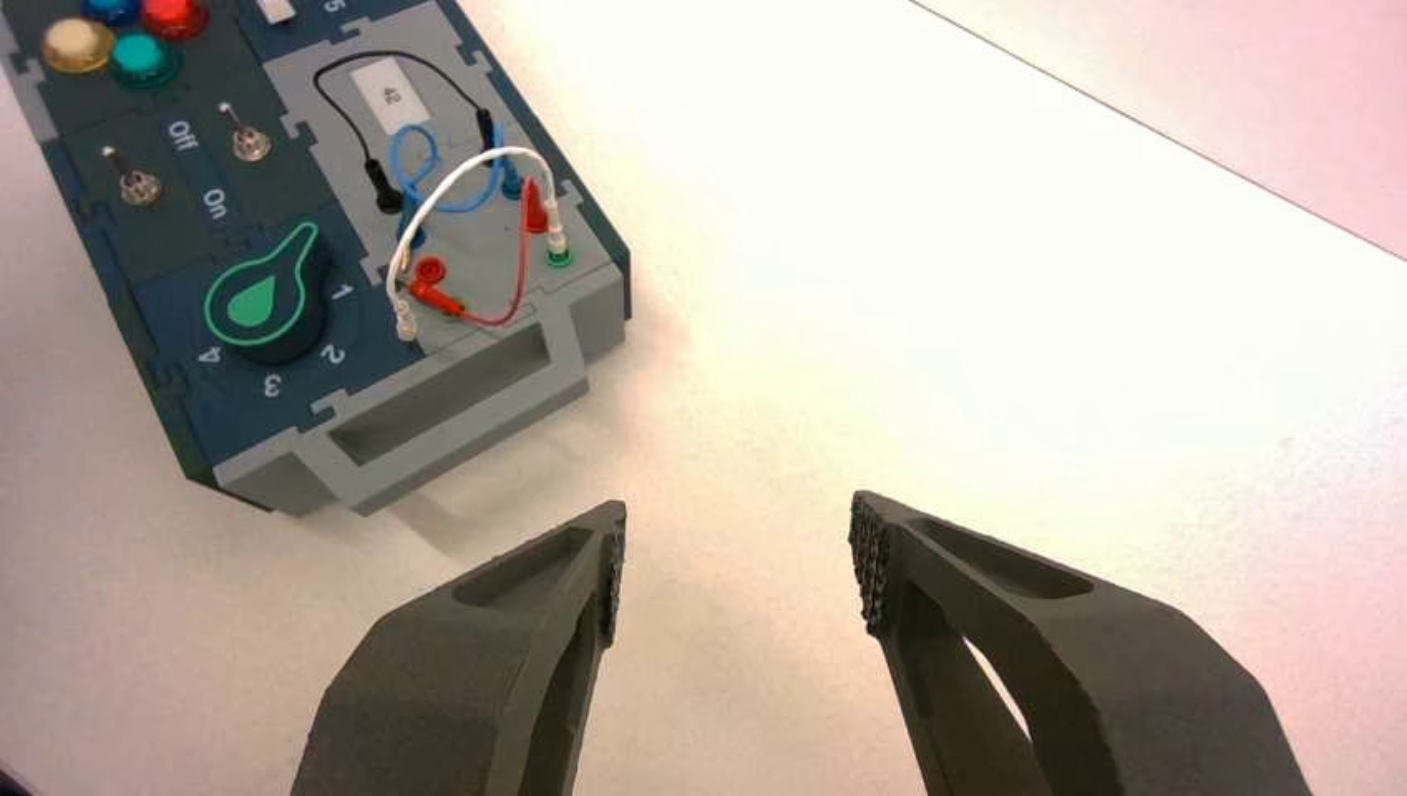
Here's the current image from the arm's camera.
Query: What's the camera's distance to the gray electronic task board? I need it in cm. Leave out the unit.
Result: 34.9
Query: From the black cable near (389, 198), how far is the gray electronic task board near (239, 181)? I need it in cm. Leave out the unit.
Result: 7.7
